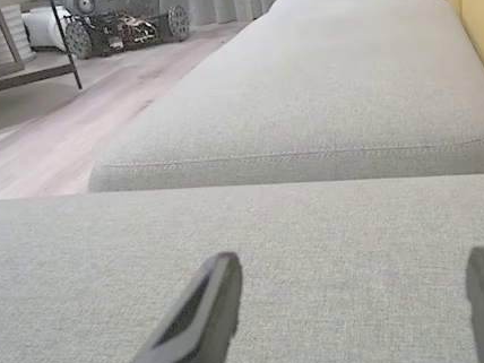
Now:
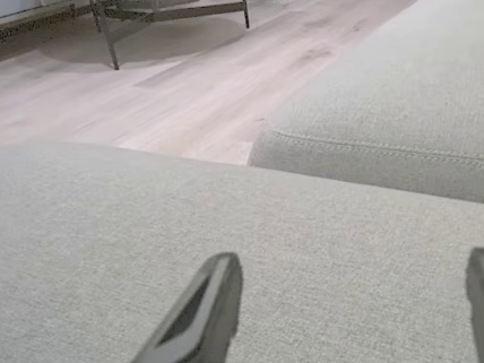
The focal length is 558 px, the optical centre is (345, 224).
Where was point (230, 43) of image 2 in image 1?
[64, 105]
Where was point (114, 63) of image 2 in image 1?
out of view
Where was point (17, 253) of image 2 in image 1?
out of view
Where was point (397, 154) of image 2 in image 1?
[215, 164]
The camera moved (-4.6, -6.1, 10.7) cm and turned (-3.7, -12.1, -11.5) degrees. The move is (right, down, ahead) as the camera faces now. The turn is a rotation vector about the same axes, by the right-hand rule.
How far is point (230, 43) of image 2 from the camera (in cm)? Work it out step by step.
In image 1: (64, 105)
Lens distortion: small
With the camera's turn undone = (64, 105) rotated by (3.7, 12.1, 11.5) degrees = (225, 37)
Shift in y = 37 − 43 = -6 px, too small to triangulate
Depth ≈ 232.9 cm
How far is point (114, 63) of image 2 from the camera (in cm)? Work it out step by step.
In image 1: out of view, so can't triangulate
Depth ≈ 206.4 cm
